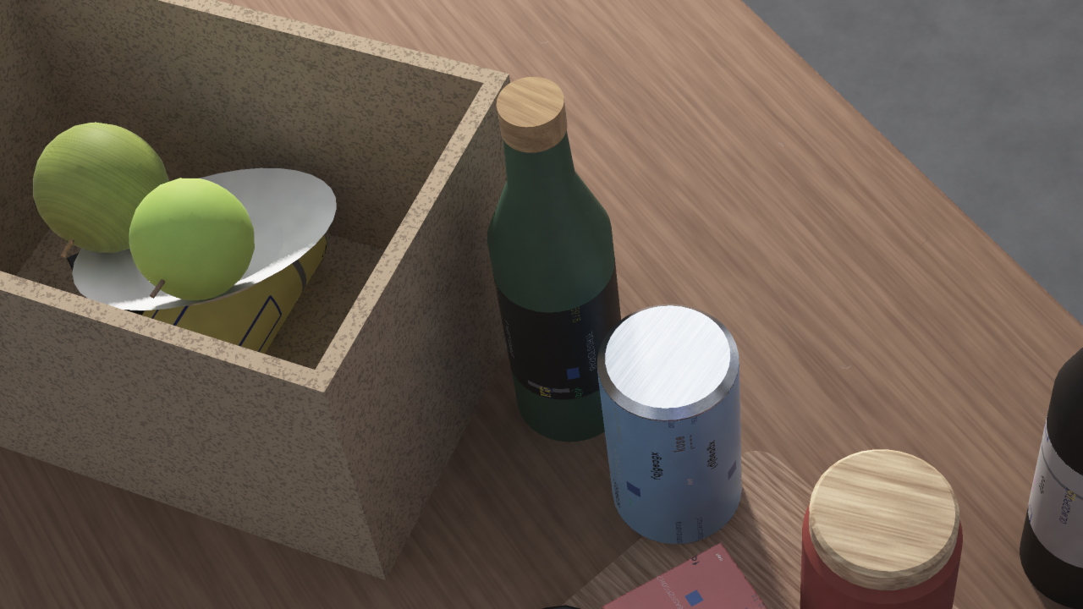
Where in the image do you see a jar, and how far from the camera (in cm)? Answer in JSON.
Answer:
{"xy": [881, 535], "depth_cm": 80.9}

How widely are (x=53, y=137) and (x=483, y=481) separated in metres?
0.333

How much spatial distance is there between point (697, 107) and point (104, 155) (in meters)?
0.364

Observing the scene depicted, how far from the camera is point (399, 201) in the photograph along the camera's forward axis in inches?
41.45

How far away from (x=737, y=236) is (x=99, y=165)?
1.166 ft

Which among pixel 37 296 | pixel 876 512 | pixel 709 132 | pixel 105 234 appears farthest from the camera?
pixel 709 132

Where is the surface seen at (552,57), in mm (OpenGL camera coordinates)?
(7, 152, -1182)

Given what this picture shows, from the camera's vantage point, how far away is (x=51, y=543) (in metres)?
1.005

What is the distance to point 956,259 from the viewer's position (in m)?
1.060

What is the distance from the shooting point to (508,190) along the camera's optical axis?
34.97 inches

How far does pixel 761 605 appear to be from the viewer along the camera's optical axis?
857 millimetres

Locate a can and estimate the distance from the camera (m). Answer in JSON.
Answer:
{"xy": [672, 422], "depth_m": 0.875}

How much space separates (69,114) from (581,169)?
300 millimetres

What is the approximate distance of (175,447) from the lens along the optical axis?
3.115ft

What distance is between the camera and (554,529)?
98.1 cm

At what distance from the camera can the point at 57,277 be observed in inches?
43.66

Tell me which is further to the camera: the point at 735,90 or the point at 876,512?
the point at 735,90

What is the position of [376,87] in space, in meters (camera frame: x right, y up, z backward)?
(-0.084, 0.111, -0.979)

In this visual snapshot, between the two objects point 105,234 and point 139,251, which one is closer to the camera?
point 139,251
